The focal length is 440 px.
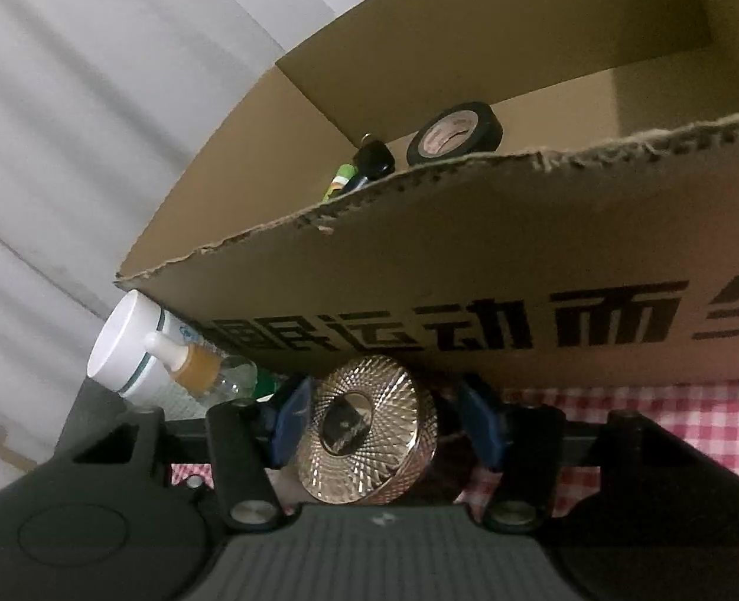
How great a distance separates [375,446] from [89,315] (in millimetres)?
1108

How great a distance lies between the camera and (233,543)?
0.162 feet

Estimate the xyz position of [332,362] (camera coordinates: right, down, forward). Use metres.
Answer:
(-0.016, 0.027, 0.189)

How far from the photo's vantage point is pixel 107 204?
995 millimetres

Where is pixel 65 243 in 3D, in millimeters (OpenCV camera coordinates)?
(-773, -136, 916)

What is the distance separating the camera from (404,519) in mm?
55

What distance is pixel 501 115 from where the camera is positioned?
265 millimetres

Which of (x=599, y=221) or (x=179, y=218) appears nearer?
(x=599, y=221)

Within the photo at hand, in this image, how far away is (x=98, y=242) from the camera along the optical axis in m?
0.982

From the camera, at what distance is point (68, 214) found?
36.14 inches

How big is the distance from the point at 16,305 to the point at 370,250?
1.136m

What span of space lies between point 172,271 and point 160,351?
38 millimetres

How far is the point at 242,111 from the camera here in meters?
0.286

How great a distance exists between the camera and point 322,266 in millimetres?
112

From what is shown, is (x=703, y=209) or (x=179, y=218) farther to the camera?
(x=179, y=218)

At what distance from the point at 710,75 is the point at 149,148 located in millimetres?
1235

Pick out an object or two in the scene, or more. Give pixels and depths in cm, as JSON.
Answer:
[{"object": "cardboard box", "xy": [585, 250], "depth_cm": 7.4}, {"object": "black tape roll", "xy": [455, 135], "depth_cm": 26.7}, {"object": "ribbed gold lid", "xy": [366, 439], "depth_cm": 12.8}]

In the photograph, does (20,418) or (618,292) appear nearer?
(618,292)
